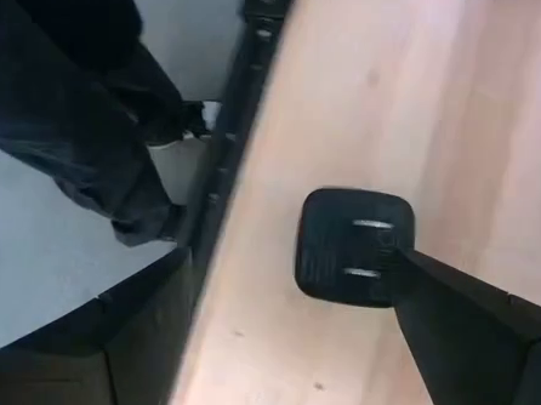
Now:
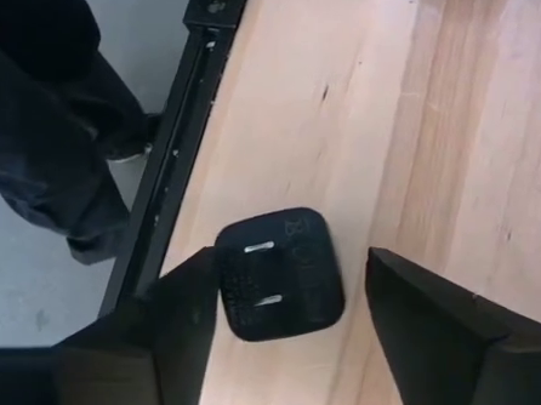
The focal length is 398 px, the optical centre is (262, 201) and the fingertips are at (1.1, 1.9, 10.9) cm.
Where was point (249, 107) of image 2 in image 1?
[302, 92]
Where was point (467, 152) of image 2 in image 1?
[513, 135]
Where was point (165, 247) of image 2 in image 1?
[217, 228]
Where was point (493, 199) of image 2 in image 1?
[537, 181]
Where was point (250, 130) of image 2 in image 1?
[303, 113]
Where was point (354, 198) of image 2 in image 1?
[399, 178]
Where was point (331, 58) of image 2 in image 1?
[381, 45]
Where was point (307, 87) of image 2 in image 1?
[358, 74]
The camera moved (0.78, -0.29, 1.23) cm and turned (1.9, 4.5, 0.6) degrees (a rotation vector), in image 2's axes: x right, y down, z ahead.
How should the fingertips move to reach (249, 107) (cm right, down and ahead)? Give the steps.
Match in image 1: (302, 92)
Lens distortion: small
Corrected for the turn = (302, 92) rotated by (-1.9, -4.5, -0.6) degrees = (269, 106)
Shift in x = 269 - 249 = 20 px
Pixels from centre = 269 - 262 = 7 px
Depth = (focal length * move right - pixels from centre * move ahead) / shift = (398 * 0.78 - 7 * 1.23) / 20 = (310.44 - 8.61) / 20 = 301.83 / 20 = 15.1 cm
Right of the camera = (x - centre x) * depth / focal length = (249 - 262) * 15.1 / 398 = -0.5 cm
Down from the camera = (y - centre y) * depth / focal length = (107 - 201) * 15.1 / 398 = -3.6 cm
From the fingertips = (right, down, depth) - fingertips = (-0.5, -3.6, 15.1) - (1.1, 1.9, 10.9) = (-1.6, -5.5, 4.2) cm
If I closed now, would that point be between the fingertips? no
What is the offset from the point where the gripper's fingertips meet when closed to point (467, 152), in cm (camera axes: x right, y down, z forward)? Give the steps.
Match in image 1: (513, 135)
Lens distortion: small
Corrected for the turn = (513, 135) rotated by (-1.9, -4.5, -0.6) degrees = (470, 149)
Shift in x = 470 - 467 = 3 px, too small to triangulate
Depth by eye ~ 13.7 cm
Right of the camera = (x - centre x) * depth / focal length = (467 - 262) * 13.7 / 398 = 7.1 cm
Down from the camera = (y - centre y) * depth / focal length = (152 - 201) * 13.7 / 398 = -1.7 cm
From the fingertips = (right, down, depth) - fingertips = (7.1, -1.7, 13.7) - (1.1, 1.9, 10.9) = (6.0, -3.6, 2.8) cm
If I closed now, would that point be between the fingertips? no
